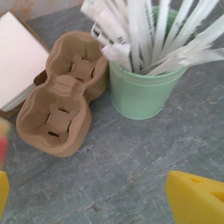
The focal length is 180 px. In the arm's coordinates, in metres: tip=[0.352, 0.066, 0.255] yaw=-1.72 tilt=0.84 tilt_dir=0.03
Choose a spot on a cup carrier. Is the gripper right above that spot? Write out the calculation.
Cup carrier: at (60, 102)
Going straight down, the gripper lands at: (113, 181)
Gap right in the picture: about -0.077 m
Gap up in the picture: about 0.125 m
Picture right, in the arm's axes = (cos(yaw), sin(yaw)) = (cos(-1.72), sin(-1.72)) = (-0.149, -0.989)
Picture up, in the arm's axes = (-sin(yaw), cos(yaw)) = (0.989, -0.149)
Move = gap right * picture right + gap up * picture up = -0.077 * (-0.149, -0.989) + 0.125 * (0.989, -0.149) = (0.135, 0.058) m
Target = tip + move = (0.352, 0.066) + (0.135, 0.058) = (0.487, 0.124) m
Length of the move = sqrt(0.135^2 + 0.058^2) = 0.147 m
Lined up (within 0.02 m)? 0.147 >= 0.02, so no
